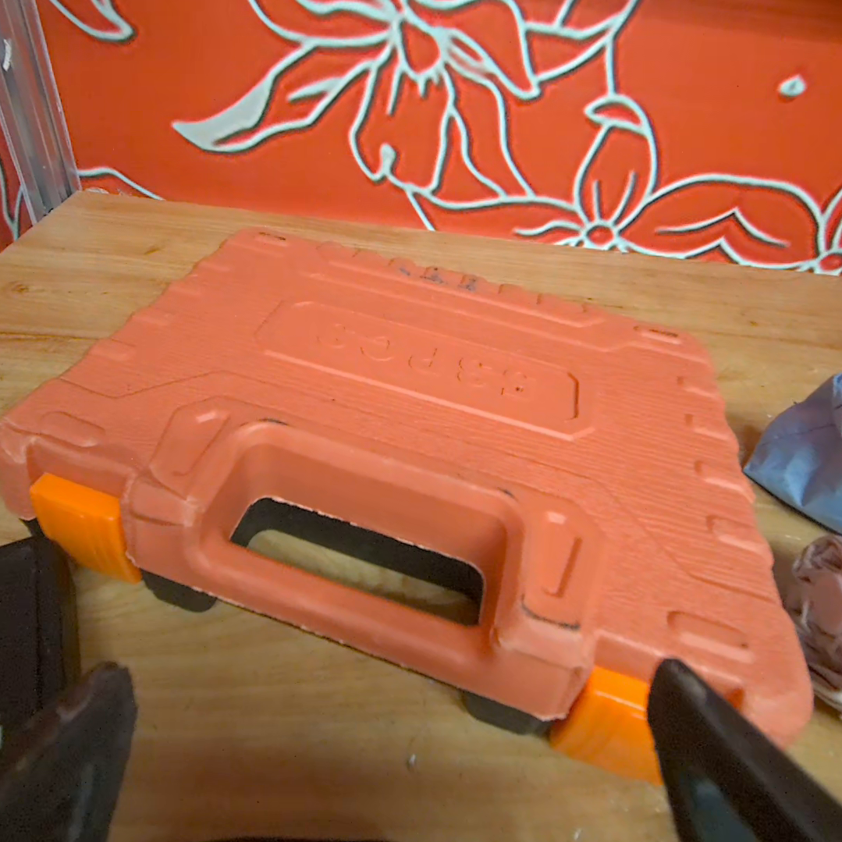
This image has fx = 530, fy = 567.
### hey which is nearer the gripper tips, the blue umbrella at pixel <835, 460> or the orange tool case at pixel <450, 412>? Use a full sentence.
Considering the blue umbrella at pixel <835, 460> and the orange tool case at pixel <450, 412>, the one nearest the gripper tips turns out to be the orange tool case.

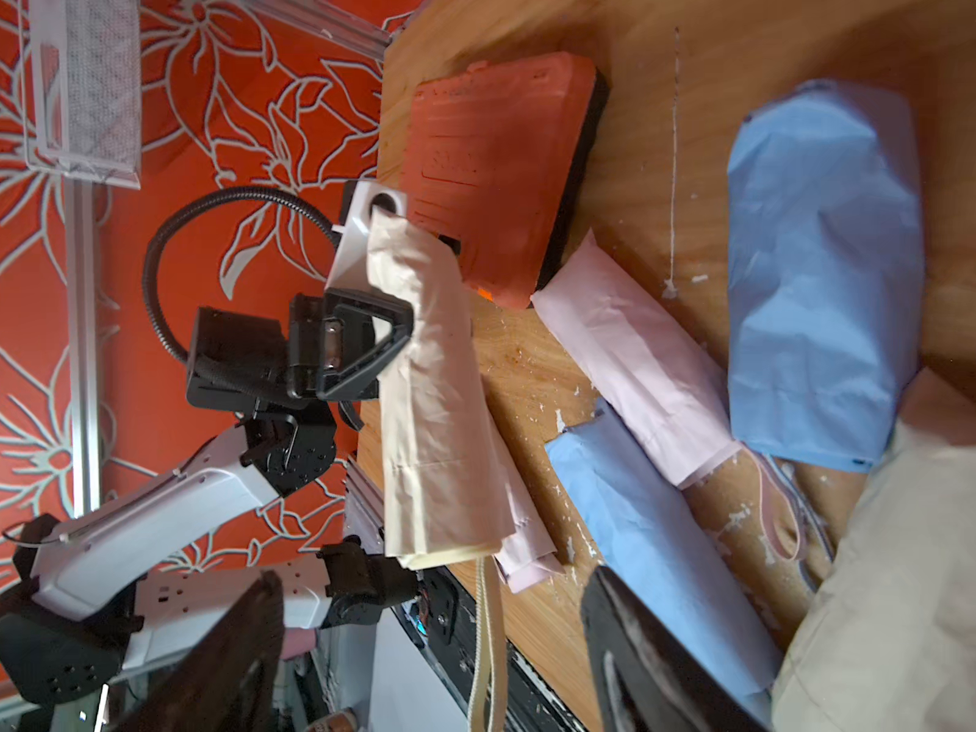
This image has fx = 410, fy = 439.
### hey which is nearer the gripper tips, the orange tool case at pixel <505, 120> or the cream fabric at pixel <448, 512>? Use a full sentence.
Considering the orange tool case at pixel <505, 120> and the cream fabric at pixel <448, 512>, the one nearest the gripper tips turns out to be the cream fabric.

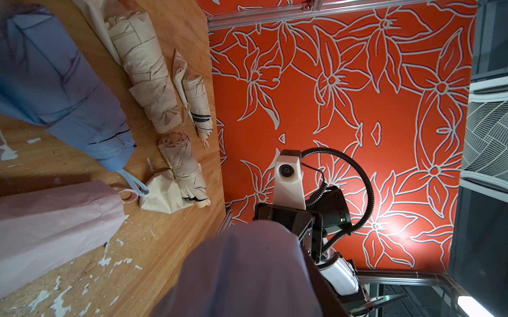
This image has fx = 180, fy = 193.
### hey which is nearer the gripper tips, the sleeved blue umbrella at pixel <53, 93> or the cream umbrella at pixel <175, 147>? Use a full sentence.
Considering the sleeved blue umbrella at pixel <53, 93> and the cream umbrella at pixel <175, 147>, the one nearest the gripper tips turns out to be the sleeved blue umbrella.

